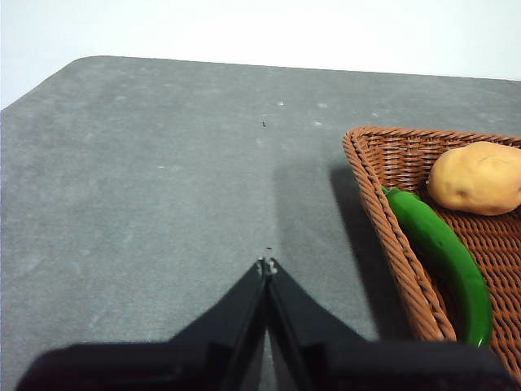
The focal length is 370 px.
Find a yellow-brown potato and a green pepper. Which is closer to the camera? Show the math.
Yellow-brown potato: at (475, 178), depth ≈ 30.6 cm
Green pepper: at (444, 256), depth ≈ 25.6 cm
Compare the depths: 25.6 < 30.6
Answer: green pepper
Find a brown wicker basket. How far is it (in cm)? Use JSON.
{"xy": [387, 156], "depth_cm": 36.9}
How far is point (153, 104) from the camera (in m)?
0.53
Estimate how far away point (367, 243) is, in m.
0.32
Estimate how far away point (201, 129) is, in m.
0.48
